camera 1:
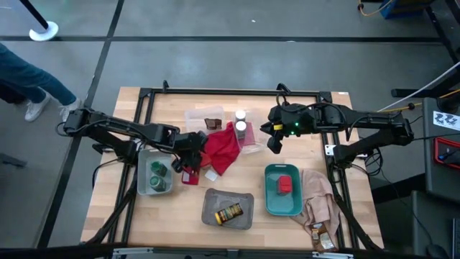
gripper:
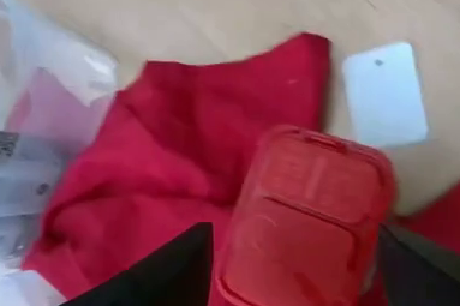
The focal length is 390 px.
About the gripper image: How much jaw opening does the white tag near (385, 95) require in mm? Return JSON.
{"value_mm": 36}
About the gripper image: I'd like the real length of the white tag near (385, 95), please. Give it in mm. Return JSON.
{"value_mm": 51}
